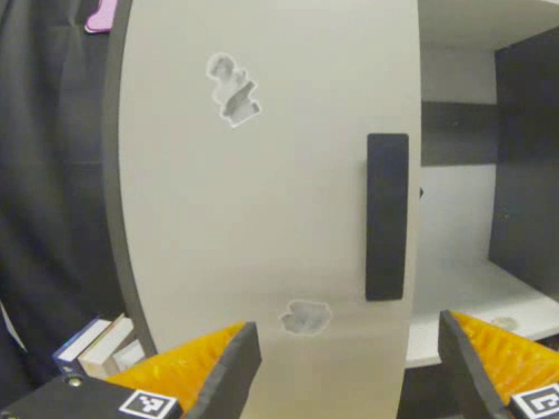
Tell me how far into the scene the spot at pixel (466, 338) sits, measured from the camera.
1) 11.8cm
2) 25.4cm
1
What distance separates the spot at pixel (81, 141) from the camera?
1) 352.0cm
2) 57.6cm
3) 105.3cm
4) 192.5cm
2
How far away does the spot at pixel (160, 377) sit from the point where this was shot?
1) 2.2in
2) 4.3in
2
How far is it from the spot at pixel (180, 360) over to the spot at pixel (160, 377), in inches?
0.6in
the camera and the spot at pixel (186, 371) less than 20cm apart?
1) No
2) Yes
2
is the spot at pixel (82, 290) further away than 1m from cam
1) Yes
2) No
2
